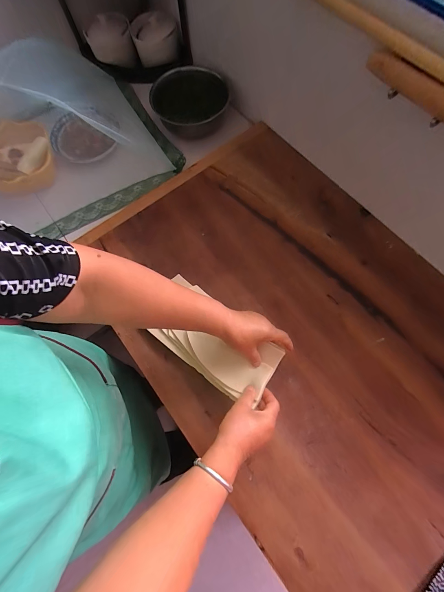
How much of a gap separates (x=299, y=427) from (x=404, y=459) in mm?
178

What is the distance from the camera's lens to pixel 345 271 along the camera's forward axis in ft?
1.751

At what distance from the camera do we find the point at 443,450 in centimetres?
43.3

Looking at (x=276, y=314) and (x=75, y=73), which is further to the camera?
(x=75, y=73)

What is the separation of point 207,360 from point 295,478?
240 mm

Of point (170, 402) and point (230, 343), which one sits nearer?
point (230, 343)

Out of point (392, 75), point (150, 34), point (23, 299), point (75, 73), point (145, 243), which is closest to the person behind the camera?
point (23, 299)

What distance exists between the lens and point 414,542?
39.5 centimetres

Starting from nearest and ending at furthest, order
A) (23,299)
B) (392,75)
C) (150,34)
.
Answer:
(23,299) → (392,75) → (150,34)

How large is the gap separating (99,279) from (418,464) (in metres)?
0.565

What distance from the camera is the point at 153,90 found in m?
0.678

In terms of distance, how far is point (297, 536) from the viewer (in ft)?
1.317

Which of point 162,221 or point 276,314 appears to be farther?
point 162,221

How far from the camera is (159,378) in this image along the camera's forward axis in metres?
0.478

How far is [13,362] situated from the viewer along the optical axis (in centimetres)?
19.7

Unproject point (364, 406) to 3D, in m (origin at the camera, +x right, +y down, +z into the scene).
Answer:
(0.252, 0.196, 0.454)

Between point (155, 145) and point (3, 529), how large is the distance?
75.0cm

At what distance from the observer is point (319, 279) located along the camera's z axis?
1.738 ft

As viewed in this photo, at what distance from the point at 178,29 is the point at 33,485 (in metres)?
0.887

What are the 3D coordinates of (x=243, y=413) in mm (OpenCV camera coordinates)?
(31, 169, 370)

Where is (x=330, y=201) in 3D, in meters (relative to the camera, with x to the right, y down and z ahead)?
(0.243, -0.213, 0.576)

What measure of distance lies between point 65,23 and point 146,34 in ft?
0.691

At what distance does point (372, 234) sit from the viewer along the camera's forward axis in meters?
0.561
